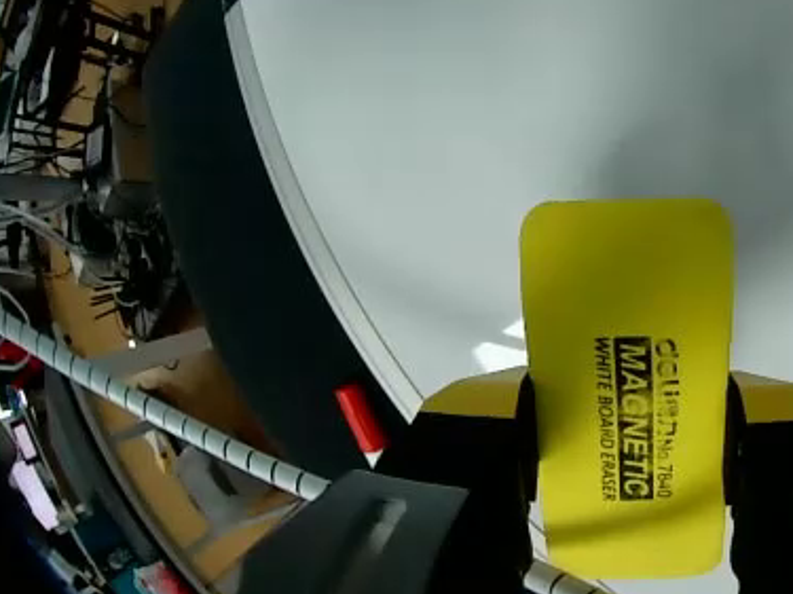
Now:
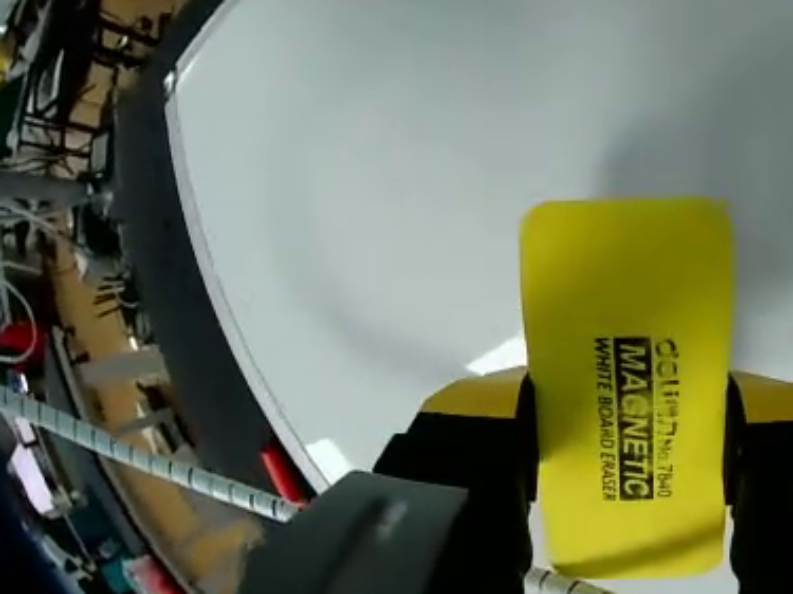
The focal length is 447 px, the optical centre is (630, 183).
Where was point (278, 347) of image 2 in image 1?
[383, 245]
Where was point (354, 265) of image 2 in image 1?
[505, 127]
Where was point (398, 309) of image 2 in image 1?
[562, 167]
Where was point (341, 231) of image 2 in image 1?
[489, 94]
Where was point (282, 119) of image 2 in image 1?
out of view
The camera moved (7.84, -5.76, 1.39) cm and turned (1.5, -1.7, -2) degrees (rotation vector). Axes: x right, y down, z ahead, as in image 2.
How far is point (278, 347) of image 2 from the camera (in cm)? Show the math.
Same point in image 1: (383, 245)
Lens distortion: too large to triangulate
Depth ≈ 17.0 cm
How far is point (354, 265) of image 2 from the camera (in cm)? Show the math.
Same point in image 1: (505, 127)
Lens distortion: too large to triangulate
Depth ≈ 17.2 cm
